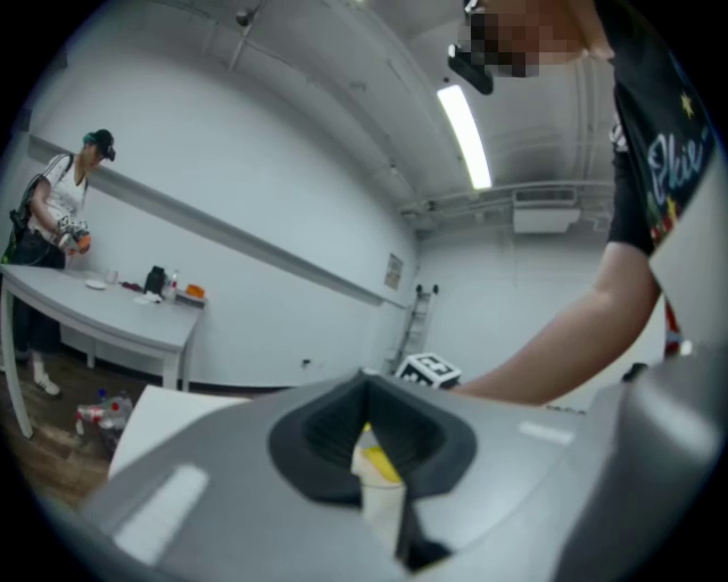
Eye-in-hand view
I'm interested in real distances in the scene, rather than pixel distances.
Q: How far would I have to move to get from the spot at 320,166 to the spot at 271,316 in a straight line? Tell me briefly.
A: The distance is about 1.75 m.
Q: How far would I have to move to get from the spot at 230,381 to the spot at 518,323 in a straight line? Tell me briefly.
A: The distance is about 3.59 m.
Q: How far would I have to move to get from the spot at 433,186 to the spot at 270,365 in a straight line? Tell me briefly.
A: The distance is about 3.32 m.
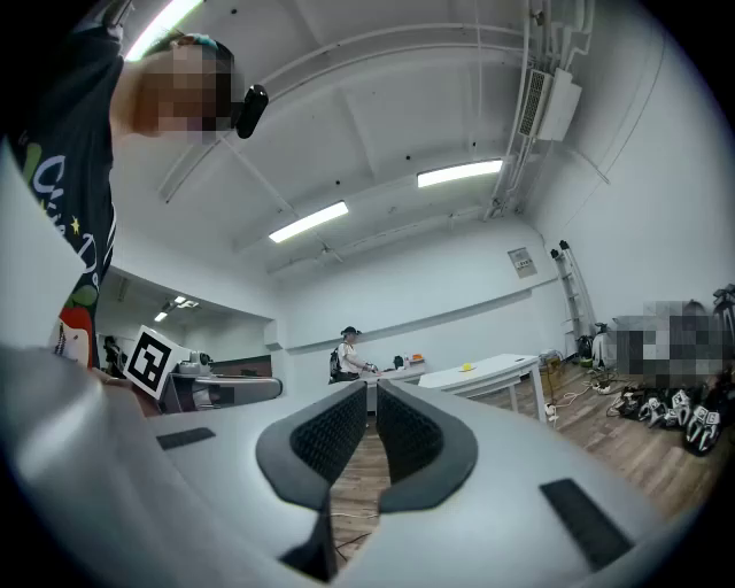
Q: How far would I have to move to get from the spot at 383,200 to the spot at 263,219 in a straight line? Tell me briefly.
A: The distance is about 2.03 m.
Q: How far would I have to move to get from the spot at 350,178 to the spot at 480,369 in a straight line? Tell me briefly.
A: The distance is about 2.73 m.
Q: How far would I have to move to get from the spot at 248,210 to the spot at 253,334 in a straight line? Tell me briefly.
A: The distance is about 2.97 m.
